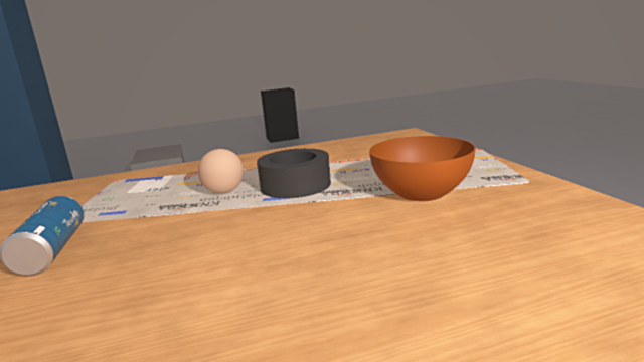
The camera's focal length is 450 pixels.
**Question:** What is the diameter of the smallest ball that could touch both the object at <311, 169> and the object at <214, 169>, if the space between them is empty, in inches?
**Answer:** 1in

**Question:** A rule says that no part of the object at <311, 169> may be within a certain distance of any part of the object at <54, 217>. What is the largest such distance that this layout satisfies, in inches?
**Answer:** 10in

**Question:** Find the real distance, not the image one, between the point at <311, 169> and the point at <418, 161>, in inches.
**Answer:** 7in

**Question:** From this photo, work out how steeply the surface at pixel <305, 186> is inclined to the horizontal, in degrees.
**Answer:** 90°

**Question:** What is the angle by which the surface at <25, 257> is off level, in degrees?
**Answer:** 90°

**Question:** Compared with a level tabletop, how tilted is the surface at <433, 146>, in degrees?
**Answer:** 79°

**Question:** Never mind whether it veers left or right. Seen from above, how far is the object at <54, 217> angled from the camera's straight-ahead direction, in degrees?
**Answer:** 11°

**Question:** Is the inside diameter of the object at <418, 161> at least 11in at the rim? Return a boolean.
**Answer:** False

